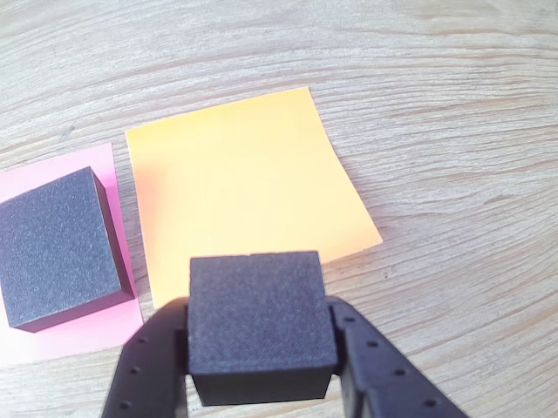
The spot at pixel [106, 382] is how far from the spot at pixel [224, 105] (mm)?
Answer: 217 mm
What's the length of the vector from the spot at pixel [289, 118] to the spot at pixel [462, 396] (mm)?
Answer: 240 mm
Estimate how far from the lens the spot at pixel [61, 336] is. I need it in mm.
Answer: 220 mm
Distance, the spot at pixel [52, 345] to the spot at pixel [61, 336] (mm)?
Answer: 11 mm
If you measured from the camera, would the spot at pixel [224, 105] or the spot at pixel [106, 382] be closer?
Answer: the spot at pixel [106, 382]
